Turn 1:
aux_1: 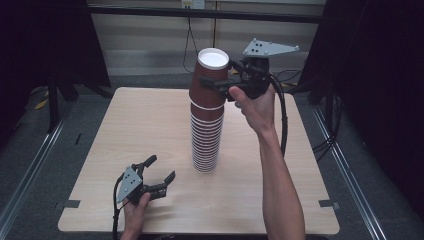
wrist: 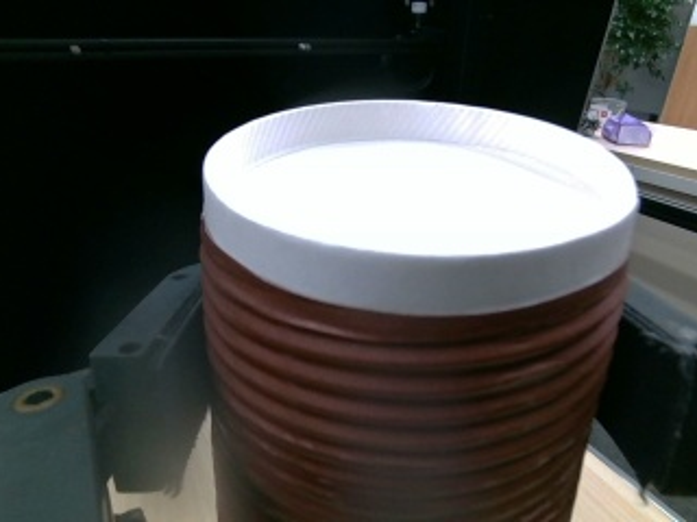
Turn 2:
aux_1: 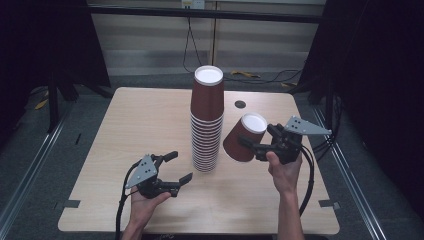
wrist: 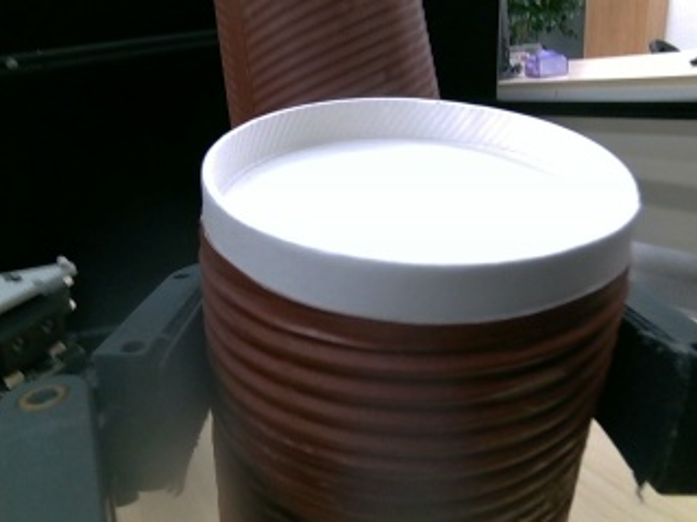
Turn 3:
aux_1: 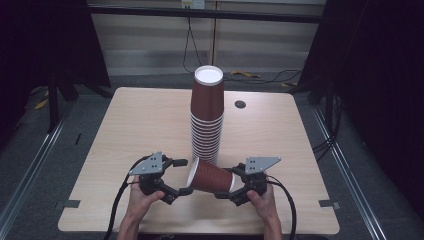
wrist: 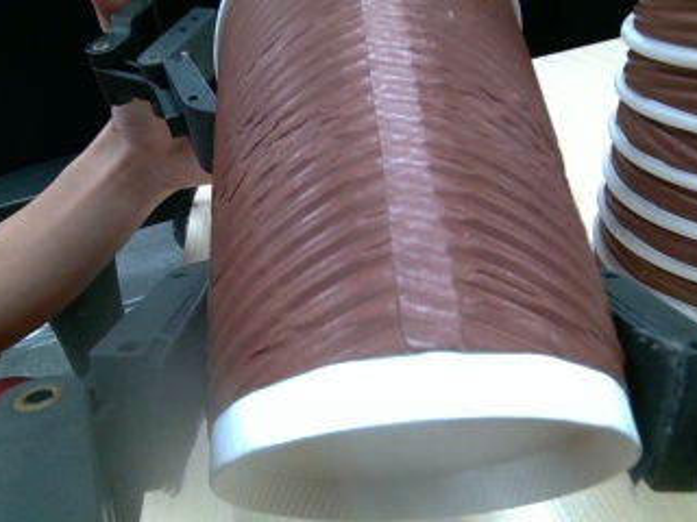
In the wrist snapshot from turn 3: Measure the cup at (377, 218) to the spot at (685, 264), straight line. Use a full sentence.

The spot at (685, 264) lies at a distance from the cup at (377, 218) of about 12.0cm.

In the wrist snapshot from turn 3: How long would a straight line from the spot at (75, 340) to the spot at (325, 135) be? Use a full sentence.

Measured in 3D, the distance from the spot at (75, 340) to the spot at (325, 135) is 46.4cm.

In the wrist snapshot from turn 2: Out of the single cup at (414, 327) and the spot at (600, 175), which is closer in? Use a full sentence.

Of the single cup at (414, 327) and the spot at (600, 175), nearest the camera position is the single cup at (414, 327).

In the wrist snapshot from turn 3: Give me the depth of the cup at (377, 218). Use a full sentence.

The cup at (377, 218) has a depth from the camera of 5.4cm.

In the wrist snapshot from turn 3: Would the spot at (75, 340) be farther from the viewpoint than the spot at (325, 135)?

Yes

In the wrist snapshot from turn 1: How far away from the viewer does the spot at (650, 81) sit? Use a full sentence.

Seen from the camera, the spot at (650, 81) lies at a depth of 363.2cm.

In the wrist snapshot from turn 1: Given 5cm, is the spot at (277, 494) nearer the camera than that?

No

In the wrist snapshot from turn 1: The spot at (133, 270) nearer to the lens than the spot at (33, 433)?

No

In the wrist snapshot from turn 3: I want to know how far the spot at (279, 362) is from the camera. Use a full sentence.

Seen from the camera, the spot at (279, 362) lies at a depth of 5.3cm.

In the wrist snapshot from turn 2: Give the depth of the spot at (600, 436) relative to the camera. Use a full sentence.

The distance between the lens and the spot at (600, 436) is 35.8cm.

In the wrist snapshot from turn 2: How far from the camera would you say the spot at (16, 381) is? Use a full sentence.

Measured from the camera, the spot at (16, 381) is 25.8cm away.

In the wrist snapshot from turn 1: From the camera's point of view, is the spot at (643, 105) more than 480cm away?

No

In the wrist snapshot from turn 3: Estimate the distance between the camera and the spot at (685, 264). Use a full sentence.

The camera sees the spot at (685, 264) at a depth of 13.2cm.

